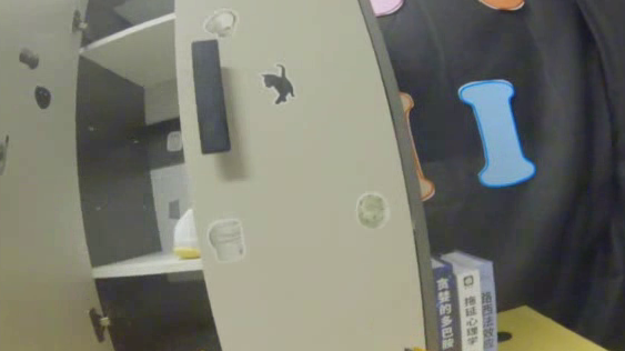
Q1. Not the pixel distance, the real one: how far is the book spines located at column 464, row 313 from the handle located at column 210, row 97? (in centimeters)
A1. 47.7 cm

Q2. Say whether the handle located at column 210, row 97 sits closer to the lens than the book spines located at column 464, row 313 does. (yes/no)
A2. Yes

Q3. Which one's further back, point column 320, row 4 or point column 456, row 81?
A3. Point column 456, row 81

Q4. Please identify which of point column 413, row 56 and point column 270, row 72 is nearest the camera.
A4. Point column 270, row 72

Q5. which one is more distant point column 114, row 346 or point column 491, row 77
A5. Point column 491, row 77

